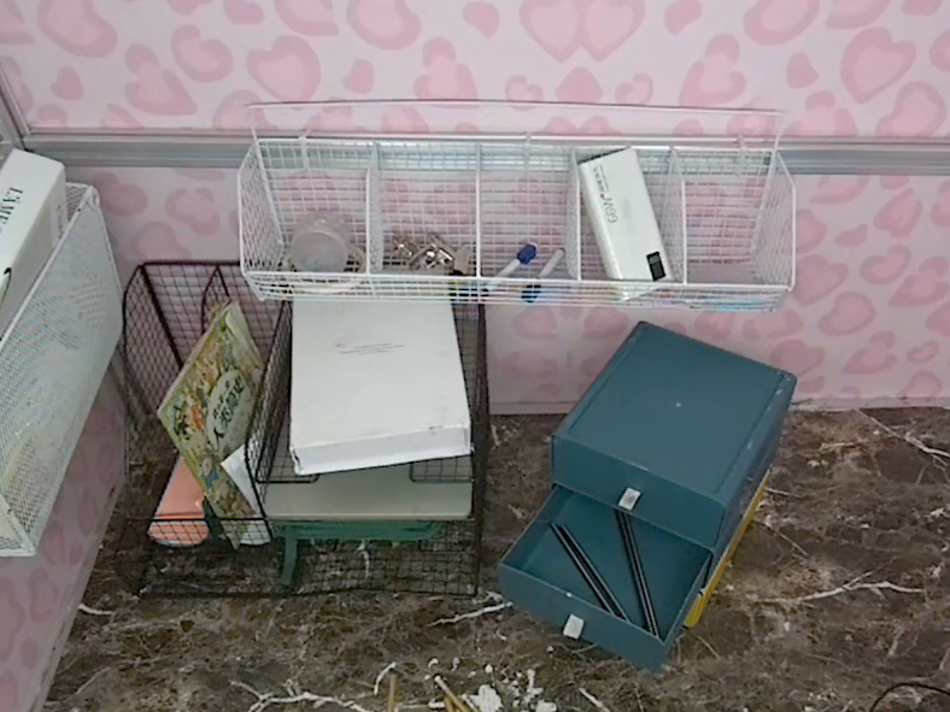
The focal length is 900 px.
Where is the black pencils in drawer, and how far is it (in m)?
(597, 587), 0.951 m
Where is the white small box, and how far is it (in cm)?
(615, 182), 92.6 cm
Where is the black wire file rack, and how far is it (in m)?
(274, 445), 0.949 m
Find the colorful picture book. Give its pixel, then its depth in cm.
(207, 412), 100.0 cm
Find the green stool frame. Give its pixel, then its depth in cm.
(289, 533), 97.7 cm
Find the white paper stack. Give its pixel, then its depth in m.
(377, 388), 0.907 m
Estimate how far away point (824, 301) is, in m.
1.14
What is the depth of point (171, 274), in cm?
106.0
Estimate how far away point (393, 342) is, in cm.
95.6
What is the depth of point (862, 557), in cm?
107.5
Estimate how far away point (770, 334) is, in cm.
118.8
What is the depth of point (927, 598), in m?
1.04
